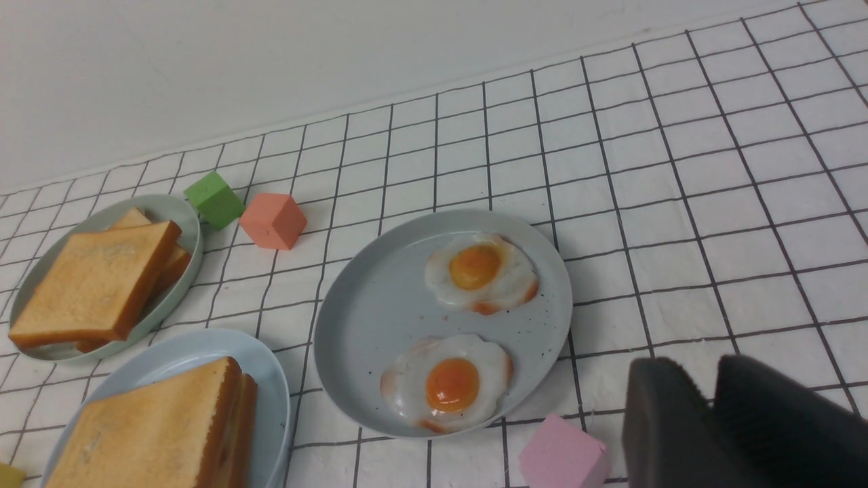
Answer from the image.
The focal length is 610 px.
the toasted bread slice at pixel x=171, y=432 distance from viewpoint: 0.383 meters.
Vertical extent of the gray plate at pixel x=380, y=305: 0.015 meters.
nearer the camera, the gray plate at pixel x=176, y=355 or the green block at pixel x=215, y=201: The gray plate.
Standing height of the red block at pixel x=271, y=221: 0.035 meters.
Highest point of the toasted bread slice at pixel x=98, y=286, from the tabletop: 0.037 meters.
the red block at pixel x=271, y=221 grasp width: 0.049 meters.
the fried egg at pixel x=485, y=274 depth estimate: 0.445 meters.
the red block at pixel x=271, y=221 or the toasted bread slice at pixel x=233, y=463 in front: The toasted bread slice.
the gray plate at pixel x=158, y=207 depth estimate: 0.609 meters.
